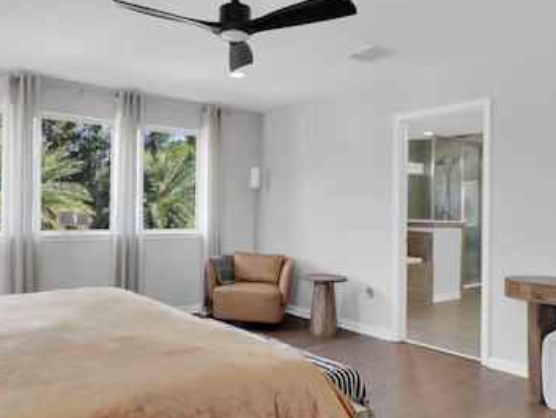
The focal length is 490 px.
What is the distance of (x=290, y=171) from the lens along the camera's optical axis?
6.14 metres

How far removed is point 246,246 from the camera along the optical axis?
6471mm

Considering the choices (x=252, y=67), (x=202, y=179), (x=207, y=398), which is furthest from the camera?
(x=202, y=179)

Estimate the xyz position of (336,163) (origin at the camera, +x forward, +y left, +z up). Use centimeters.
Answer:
(557, -63, 51)

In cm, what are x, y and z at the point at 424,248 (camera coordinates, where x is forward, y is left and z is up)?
(743, -211, -58)

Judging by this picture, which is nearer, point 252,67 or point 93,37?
point 93,37

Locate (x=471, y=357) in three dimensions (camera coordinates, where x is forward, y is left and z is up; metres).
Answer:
(4.43, -1.66, -1.28)

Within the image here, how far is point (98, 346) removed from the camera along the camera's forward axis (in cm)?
178

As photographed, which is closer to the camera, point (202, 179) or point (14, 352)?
point (14, 352)

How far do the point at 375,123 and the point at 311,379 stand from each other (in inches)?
151

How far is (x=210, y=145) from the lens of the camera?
5.91 m

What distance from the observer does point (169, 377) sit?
4.83 ft

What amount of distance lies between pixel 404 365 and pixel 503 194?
1593mm

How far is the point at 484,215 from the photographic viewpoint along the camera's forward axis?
4.24 meters

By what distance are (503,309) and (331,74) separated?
2.53 meters

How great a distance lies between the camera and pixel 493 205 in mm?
4186

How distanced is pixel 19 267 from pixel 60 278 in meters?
0.47

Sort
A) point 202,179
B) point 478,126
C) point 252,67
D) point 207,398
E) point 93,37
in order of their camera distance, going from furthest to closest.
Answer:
point 478,126 → point 202,179 → point 252,67 → point 93,37 → point 207,398

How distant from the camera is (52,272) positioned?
4.78 metres

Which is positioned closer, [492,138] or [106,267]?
[492,138]

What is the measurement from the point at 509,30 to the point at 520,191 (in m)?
1.21

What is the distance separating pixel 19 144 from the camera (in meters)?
4.46

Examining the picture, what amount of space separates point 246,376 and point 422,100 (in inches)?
149
